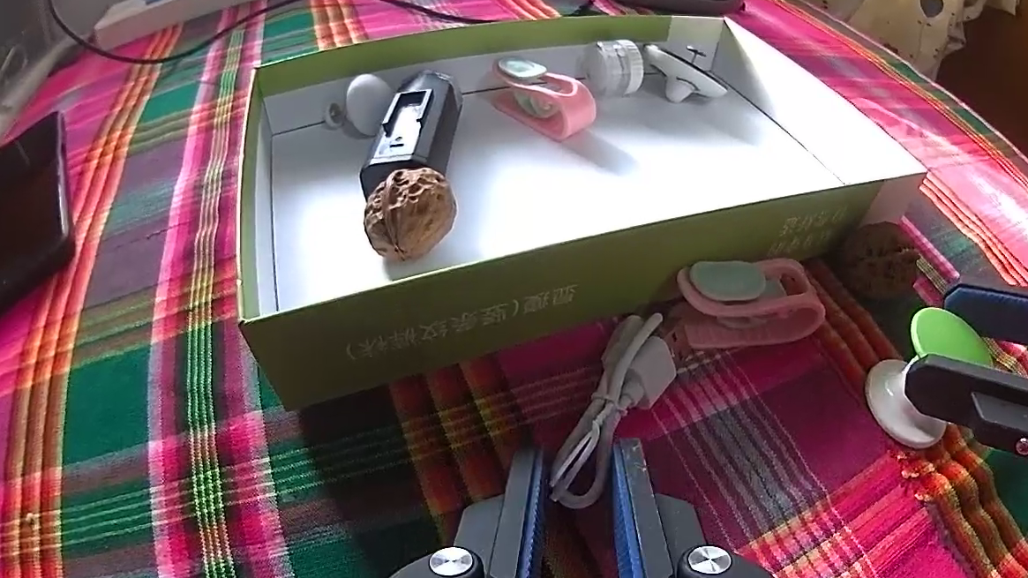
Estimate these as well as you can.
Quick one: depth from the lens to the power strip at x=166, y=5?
Approx. 292 mm
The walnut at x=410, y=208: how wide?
Approx. 29 mm
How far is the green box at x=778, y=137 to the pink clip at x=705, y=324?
Approx. 141 mm
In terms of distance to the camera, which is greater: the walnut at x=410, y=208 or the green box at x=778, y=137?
The green box
